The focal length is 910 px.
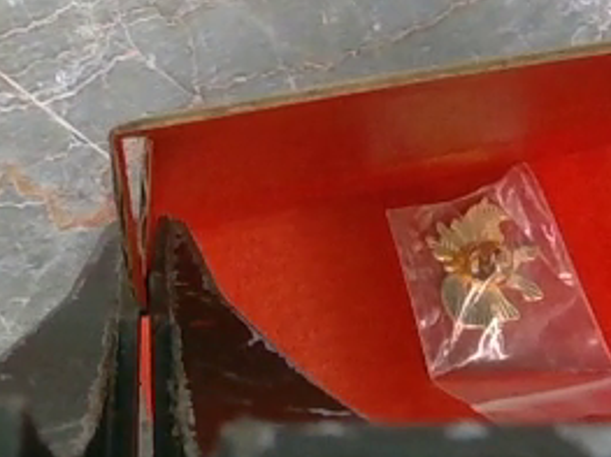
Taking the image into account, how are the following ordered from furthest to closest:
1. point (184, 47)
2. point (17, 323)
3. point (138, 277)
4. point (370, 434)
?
point (184, 47) > point (17, 323) > point (138, 277) > point (370, 434)

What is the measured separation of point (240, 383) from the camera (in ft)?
0.28

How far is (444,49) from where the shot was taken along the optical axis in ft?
0.82

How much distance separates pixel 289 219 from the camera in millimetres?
220

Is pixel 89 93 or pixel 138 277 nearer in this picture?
pixel 138 277

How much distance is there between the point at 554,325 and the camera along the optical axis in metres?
0.23

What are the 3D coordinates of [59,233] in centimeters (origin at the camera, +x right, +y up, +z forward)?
(-6.1, -0.1, 22.1)

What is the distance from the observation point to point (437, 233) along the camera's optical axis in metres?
0.23

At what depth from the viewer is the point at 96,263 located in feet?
0.41

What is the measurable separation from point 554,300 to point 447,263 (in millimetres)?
27

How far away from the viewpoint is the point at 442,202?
0.23 metres

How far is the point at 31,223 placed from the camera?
0.22 metres

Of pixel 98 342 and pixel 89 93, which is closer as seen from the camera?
pixel 98 342

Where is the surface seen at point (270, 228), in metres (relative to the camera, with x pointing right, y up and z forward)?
(-0.009, 0.000, 0.219)

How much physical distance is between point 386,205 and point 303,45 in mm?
52

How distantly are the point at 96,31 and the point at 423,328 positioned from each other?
0.367 feet

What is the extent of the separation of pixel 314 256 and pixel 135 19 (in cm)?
8.0

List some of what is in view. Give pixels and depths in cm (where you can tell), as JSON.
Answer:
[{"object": "box", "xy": [310, 270], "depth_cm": 21.9}, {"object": "small clear packet", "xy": [496, 281]}]
